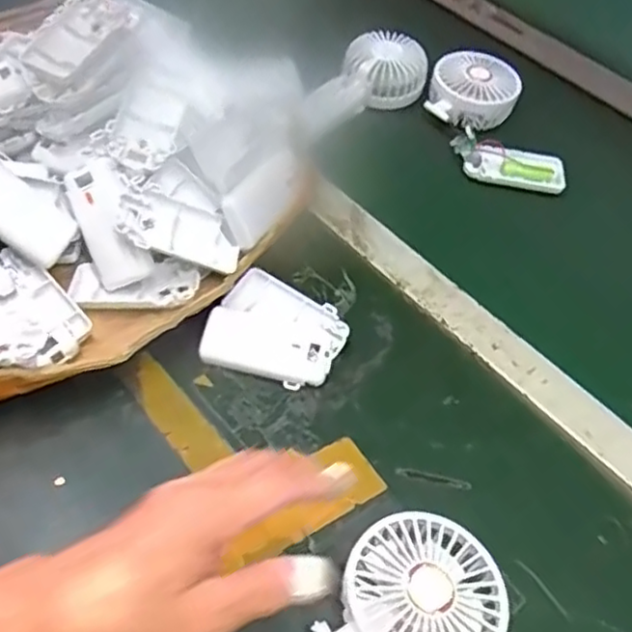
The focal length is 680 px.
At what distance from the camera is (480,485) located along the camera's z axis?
0.473 m

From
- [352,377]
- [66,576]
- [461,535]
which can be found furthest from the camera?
[352,377]

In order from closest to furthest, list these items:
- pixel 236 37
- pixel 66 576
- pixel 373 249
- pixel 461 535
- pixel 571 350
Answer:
pixel 66 576
pixel 461 535
pixel 373 249
pixel 571 350
pixel 236 37

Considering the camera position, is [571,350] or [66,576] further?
[571,350]

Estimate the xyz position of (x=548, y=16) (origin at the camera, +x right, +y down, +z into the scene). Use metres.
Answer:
(0.364, -0.471, 1.094)

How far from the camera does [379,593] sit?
37.7 cm

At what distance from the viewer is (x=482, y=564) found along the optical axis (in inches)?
15.69

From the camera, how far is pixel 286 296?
52.9 centimetres

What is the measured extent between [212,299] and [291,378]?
0.271 ft

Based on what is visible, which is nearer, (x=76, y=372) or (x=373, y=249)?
(x=76, y=372)

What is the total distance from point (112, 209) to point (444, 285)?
0.890ft

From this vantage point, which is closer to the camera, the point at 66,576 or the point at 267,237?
the point at 66,576

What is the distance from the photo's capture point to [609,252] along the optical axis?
66.6cm

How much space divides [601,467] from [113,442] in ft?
1.102

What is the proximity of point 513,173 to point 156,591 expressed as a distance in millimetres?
531

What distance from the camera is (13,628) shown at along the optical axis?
0.272 meters

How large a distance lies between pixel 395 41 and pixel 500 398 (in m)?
0.396

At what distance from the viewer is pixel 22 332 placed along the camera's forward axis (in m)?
0.435

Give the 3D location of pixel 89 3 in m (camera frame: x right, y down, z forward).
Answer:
(-0.182, -0.251, 0.533)

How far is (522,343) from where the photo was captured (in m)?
0.542

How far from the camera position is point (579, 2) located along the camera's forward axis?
42.35 inches

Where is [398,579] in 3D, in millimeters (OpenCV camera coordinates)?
(45, 145, 383)

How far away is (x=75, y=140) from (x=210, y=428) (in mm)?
248
